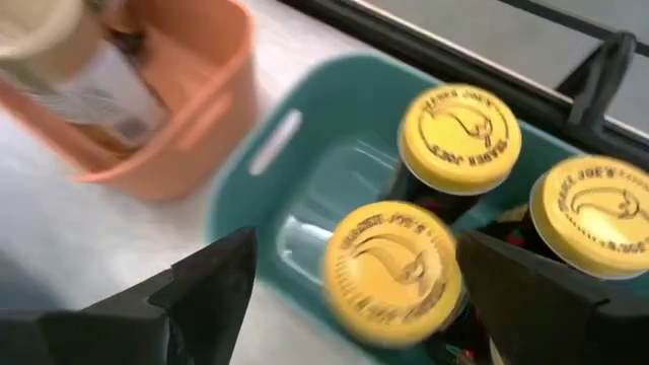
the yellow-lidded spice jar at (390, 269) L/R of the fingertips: Right
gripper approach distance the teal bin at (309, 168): 5.4 inches
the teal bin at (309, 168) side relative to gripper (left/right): Left
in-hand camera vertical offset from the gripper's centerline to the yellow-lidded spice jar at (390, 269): Down 0.6 inches
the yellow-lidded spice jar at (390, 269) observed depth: 4.7 inches
